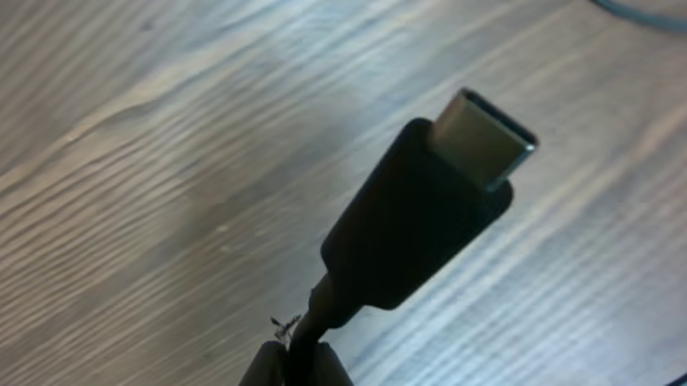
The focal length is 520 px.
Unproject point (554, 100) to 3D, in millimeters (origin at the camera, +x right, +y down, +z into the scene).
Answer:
(106, -47, 272)

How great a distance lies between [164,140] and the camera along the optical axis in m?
0.26

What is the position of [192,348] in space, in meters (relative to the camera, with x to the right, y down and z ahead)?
(-0.082, 0.084, 0.278)

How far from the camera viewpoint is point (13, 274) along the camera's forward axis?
10.28 inches

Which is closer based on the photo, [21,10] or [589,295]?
[21,10]

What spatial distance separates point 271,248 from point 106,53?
12.7 centimetres

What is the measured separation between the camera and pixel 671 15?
26.9 cm

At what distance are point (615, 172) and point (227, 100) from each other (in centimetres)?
20.3

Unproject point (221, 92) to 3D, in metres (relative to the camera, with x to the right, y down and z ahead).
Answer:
(-0.061, -0.050, 0.255)

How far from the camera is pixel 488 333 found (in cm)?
29.2

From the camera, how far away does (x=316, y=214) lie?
0.27 meters

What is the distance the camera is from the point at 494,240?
282 mm

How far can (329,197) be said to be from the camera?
10.61 inches

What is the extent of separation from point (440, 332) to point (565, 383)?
0.08 m

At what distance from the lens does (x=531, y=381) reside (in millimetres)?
299

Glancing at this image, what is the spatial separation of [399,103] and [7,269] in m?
0.22

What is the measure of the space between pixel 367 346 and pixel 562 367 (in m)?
0.11

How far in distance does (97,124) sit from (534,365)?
0.27 metres

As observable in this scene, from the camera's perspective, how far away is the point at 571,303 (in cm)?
29.3

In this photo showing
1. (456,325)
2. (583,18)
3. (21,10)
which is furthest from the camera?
(456,325)

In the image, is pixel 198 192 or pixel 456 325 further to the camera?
pixel 456 325

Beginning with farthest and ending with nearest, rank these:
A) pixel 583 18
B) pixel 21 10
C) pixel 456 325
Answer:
pixel 456 325 > pixel 583 18 > pixel 21 10

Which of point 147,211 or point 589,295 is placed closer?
point 147,211
